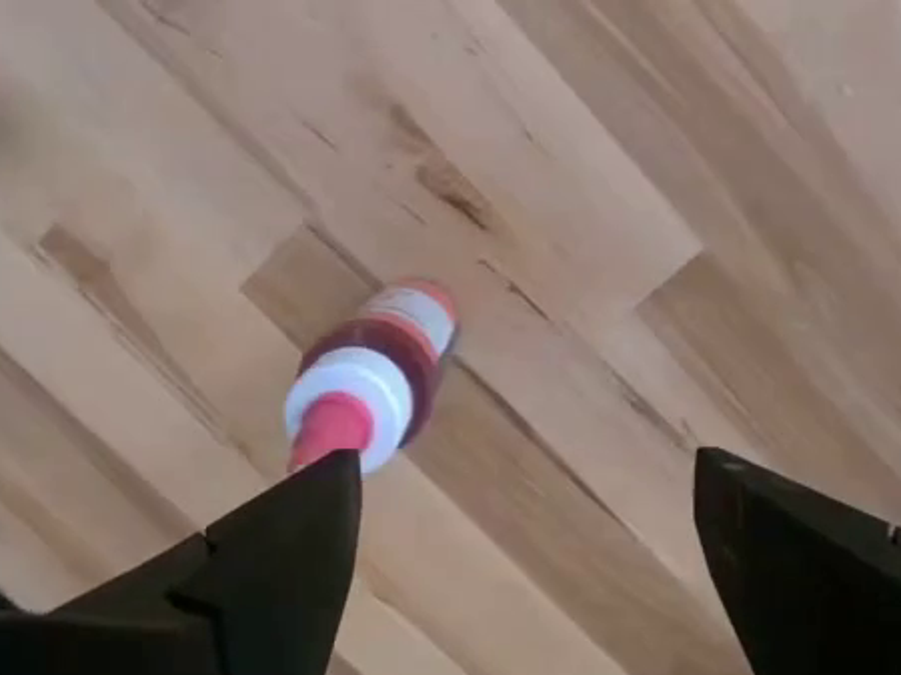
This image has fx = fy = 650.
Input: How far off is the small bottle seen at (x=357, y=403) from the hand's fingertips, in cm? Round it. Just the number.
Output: 5
